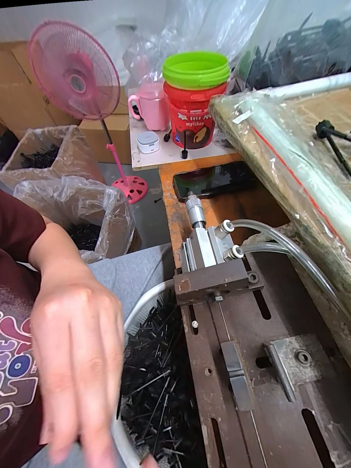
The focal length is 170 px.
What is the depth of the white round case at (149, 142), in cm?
45.5
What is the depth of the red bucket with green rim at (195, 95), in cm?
41.2
